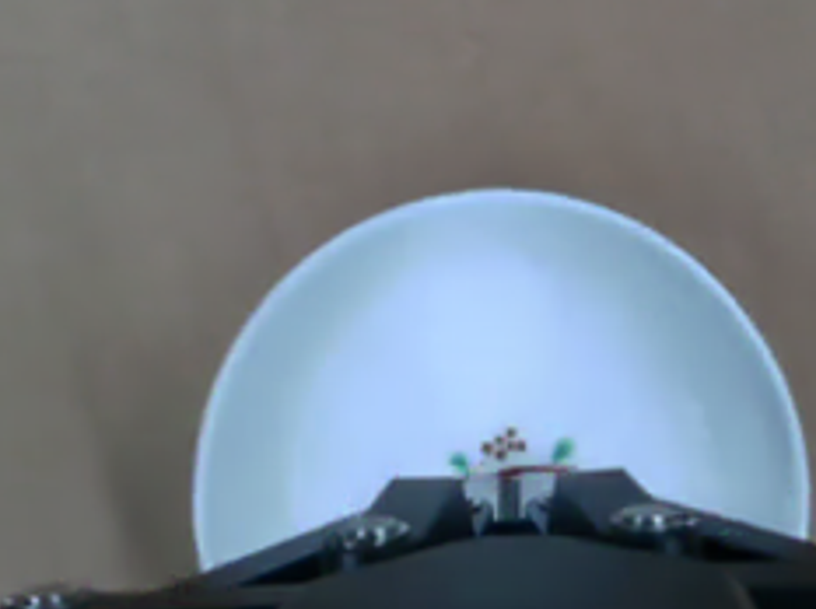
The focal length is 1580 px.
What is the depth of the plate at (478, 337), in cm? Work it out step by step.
Physical size ≈ 9.5 cm
Edge pixels: (211, 386), (770, 357)
Size in the image = sqrt((770 - 211)^2 + (386 - 357)^2) = 560 px
Distance from the camera = focal length * physical size / size in the image = 1580 * 9.5 / 560 = 26.8 cm
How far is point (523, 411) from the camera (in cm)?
27.7
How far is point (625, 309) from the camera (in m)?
0.274
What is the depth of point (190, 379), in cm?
28.5
